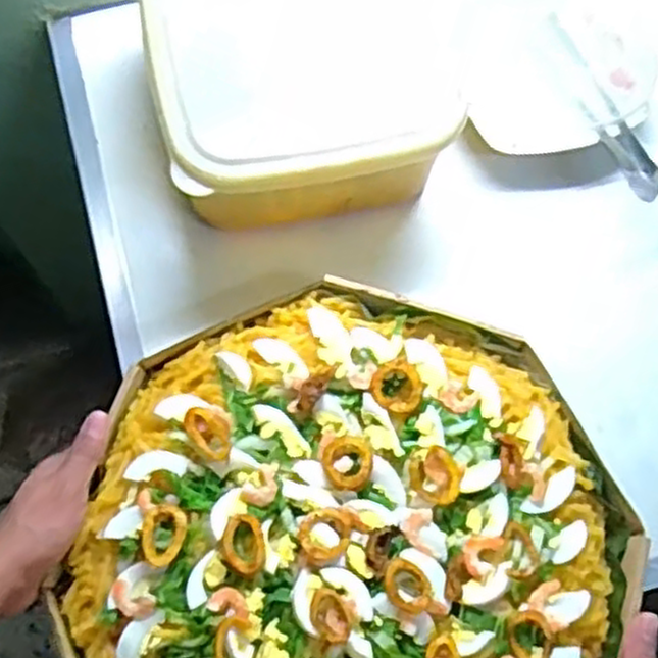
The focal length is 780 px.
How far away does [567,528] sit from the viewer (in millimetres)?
517

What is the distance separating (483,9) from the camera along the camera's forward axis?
66.1 cm

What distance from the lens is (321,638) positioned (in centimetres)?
47.4

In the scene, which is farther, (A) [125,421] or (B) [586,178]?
(B) [586,178]

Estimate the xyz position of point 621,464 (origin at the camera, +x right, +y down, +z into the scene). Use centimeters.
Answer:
(21.3, 9.9, 57.4)

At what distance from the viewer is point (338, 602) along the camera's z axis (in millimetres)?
479

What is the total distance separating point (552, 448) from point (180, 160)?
1.035ft

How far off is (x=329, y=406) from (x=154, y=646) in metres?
0.183

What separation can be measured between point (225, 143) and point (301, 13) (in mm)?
137

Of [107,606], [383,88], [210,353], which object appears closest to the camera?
[107,606]

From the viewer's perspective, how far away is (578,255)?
622 millimetres

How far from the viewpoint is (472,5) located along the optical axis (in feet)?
2.168

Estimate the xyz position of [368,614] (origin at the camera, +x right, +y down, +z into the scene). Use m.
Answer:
(0.024, 0.176, 0.480)

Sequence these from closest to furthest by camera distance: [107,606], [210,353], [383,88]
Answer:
1. [107,606]
2. [210,353]
3. [383,88]

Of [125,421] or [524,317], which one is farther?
[524,317]

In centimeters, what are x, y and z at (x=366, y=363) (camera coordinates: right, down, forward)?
(2.6, 2.4, 53.6)

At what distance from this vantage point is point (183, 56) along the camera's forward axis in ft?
1.768

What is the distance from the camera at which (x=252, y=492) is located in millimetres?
494

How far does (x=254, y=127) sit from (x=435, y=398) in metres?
0.232

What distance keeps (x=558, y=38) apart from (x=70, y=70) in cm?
40.6

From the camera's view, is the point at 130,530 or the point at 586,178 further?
the point at 586,178

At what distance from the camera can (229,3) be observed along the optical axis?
0.574 metres

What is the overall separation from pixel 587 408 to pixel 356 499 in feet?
0.674
